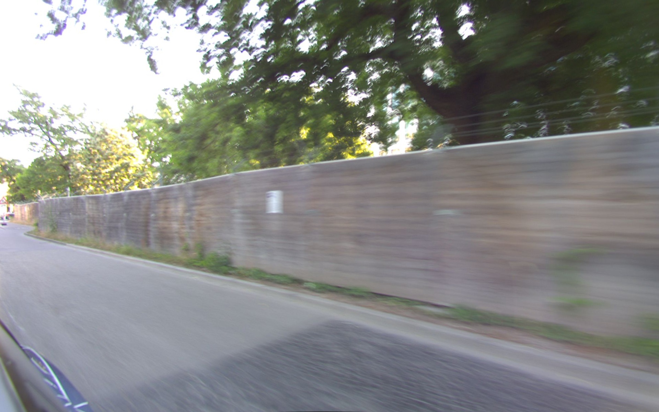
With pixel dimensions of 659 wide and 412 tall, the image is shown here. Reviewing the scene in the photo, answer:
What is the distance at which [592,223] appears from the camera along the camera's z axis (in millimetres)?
3544

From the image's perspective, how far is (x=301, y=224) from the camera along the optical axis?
6.20 m

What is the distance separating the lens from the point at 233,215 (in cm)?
763

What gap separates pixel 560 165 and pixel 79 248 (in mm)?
16318

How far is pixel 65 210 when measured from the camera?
1782cm

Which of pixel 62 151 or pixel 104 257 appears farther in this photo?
pixel 62 151

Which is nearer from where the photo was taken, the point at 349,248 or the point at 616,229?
the point at 616,229

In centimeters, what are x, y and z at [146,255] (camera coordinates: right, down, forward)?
(-565, 155, 1085)

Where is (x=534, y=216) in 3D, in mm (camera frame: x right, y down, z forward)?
(2360, 131, 3854)

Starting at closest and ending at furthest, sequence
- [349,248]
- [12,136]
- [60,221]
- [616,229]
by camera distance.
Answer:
[616,229]
[349,248]
[60,221]
[12,136]

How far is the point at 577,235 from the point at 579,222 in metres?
0.14

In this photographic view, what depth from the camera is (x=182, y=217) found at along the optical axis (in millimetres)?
9515

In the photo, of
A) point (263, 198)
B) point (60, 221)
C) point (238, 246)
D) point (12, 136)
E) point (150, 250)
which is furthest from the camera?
point (12, 136)

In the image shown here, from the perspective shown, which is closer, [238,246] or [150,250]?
[238,246]

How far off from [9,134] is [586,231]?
38.4 m

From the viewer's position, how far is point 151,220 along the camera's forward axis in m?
11.0

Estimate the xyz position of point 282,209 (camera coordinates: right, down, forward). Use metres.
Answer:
(-0.80, 0.09, 6.54)

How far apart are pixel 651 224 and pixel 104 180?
77.0ft

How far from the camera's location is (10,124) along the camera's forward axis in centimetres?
2863

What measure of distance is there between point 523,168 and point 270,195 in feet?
14.4

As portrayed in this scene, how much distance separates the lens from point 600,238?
3487mm

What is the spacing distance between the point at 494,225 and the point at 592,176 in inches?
42.1

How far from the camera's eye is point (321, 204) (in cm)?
590
